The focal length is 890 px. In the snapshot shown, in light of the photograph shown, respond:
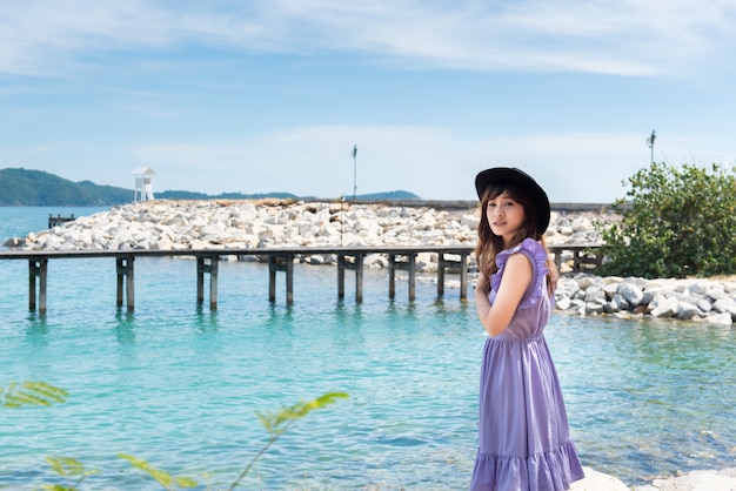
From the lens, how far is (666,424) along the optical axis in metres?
9.66

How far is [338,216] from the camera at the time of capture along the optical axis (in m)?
42.2

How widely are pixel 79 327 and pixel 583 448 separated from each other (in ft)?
40.7

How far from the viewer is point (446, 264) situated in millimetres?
23297

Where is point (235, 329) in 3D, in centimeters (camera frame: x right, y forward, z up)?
(-265, 1789, -168)

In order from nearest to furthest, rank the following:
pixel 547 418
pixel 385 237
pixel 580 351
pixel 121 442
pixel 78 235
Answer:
pixel 547 418, pixel 121 442, pixel 580 351, pixel 385 237, pixel 78 235

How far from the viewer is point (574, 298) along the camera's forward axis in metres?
20.7

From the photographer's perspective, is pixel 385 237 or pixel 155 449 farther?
pixel 385 237

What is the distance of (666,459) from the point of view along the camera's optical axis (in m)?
8.22

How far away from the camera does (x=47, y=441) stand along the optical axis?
30.3 feet

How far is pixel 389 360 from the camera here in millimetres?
14227

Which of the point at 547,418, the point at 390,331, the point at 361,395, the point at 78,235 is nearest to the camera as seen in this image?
the point at 547,418

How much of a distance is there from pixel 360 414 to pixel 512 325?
6863 mm

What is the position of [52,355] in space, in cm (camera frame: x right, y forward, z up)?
(-522, 1479, -182)

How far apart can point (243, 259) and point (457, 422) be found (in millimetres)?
28513

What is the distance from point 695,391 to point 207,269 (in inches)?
495

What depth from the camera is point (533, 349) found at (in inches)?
143

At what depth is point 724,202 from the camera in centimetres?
2262

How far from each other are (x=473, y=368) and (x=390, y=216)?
1153 inches

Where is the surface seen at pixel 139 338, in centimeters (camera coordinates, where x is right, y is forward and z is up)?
(-425, 1662, -174)

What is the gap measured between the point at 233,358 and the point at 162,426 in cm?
468

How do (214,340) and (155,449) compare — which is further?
(214,340)

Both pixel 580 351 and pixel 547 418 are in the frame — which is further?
pixel 580 351
